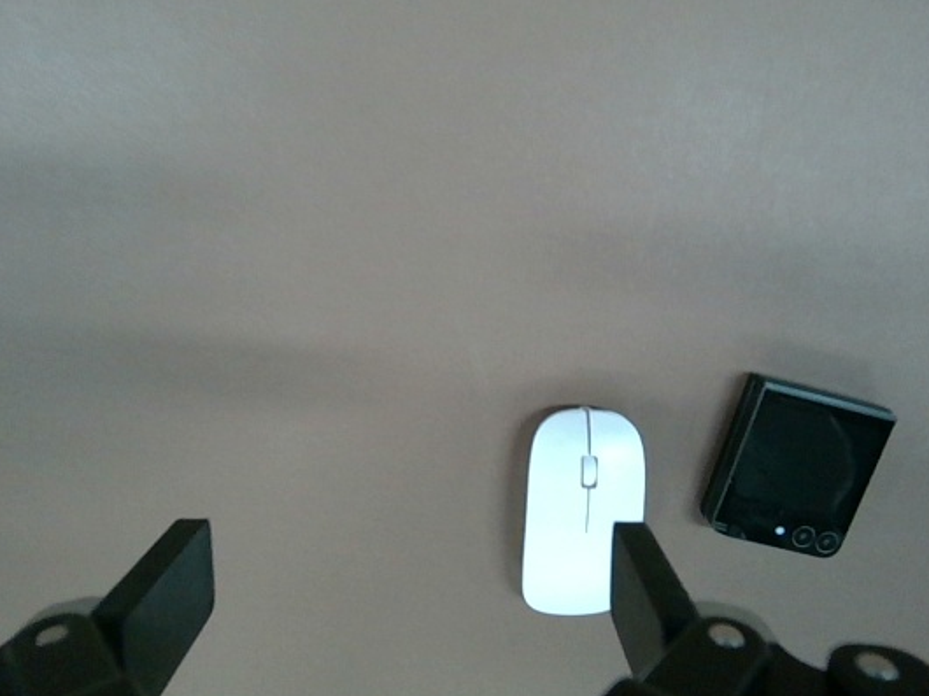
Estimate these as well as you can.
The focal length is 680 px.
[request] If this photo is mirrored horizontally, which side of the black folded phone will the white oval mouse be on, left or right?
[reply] right
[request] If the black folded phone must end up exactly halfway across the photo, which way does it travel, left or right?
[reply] left
